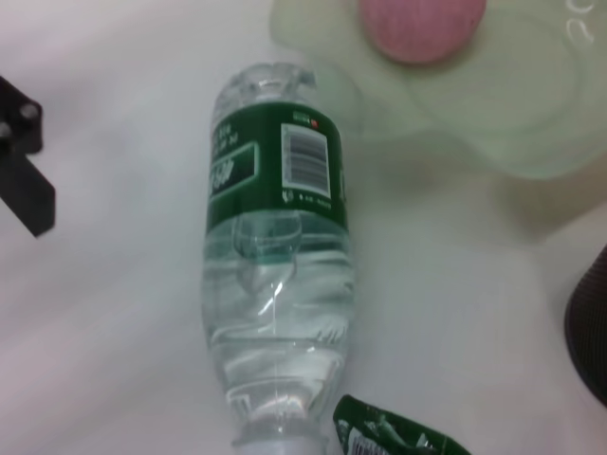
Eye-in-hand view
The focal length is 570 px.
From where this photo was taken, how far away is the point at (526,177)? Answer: 27.8 cm.
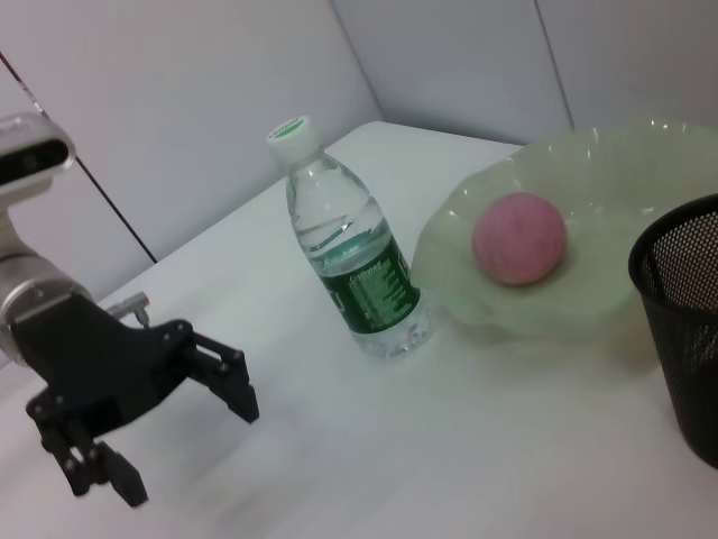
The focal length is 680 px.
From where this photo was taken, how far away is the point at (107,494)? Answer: 51.2 cm.
